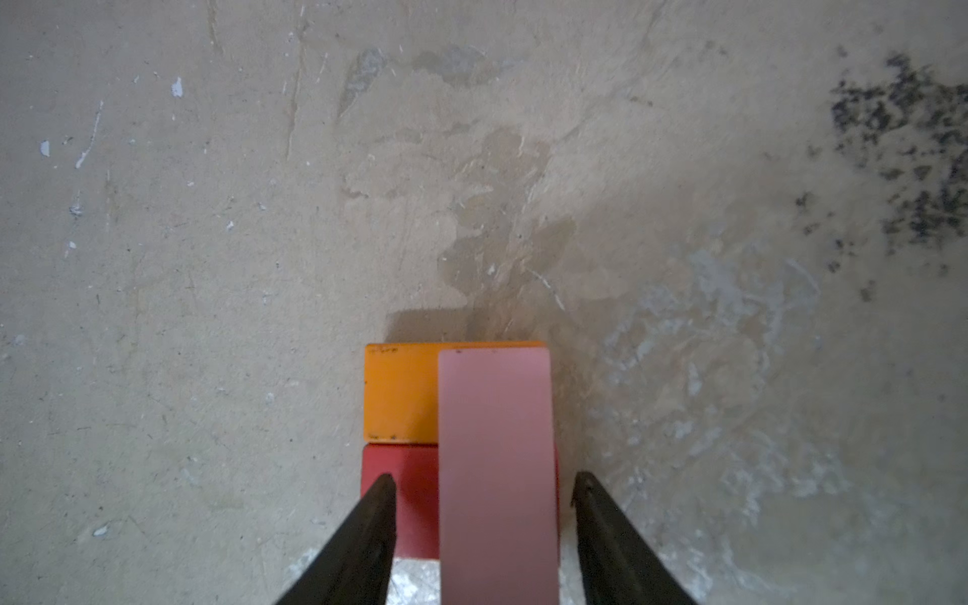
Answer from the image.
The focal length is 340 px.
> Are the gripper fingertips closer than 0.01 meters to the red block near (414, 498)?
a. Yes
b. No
b
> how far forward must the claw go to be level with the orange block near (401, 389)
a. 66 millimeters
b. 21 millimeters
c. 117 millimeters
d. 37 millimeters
b
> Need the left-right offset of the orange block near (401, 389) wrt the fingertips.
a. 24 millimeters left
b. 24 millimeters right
a
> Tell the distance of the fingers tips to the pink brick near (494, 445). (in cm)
1.9 centimeters
